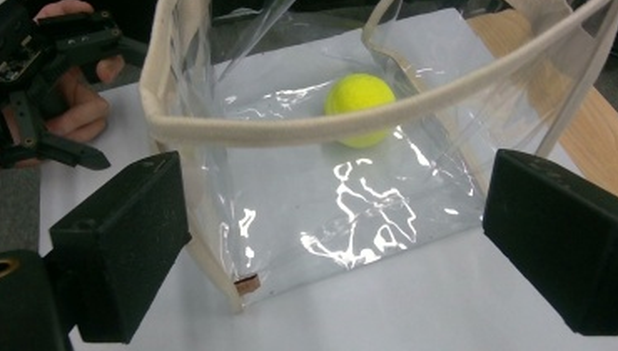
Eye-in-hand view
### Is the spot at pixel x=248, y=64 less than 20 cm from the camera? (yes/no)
No

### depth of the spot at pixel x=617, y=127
38.2 cm

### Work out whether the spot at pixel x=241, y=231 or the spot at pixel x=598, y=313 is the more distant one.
The spot at pixel x=241, y=231

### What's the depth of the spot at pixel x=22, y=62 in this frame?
26.8 cm

